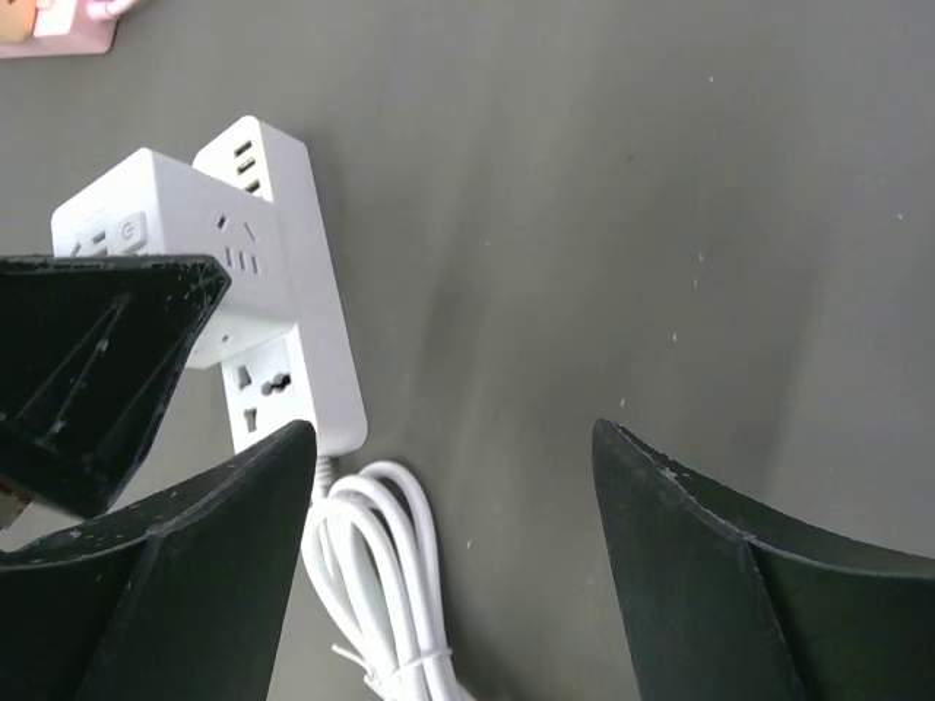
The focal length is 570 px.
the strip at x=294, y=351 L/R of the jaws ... Left
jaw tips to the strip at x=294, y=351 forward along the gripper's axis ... 7.1 centimetres
